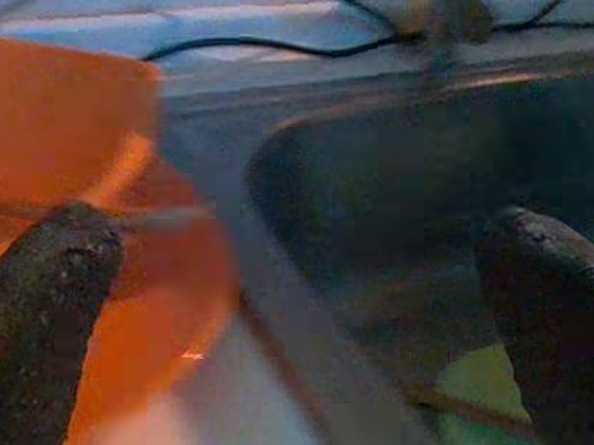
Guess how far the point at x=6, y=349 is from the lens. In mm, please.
I'd say 62 mm.

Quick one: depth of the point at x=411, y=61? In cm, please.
I'd say 45.9 cm.

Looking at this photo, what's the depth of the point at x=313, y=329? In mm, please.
Looks like 220 mm.

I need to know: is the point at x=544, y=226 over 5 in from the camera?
No.

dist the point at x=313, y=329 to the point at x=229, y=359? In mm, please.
Around 35 mm, point to point.

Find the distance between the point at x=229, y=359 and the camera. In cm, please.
Maybe 20.3 cm.

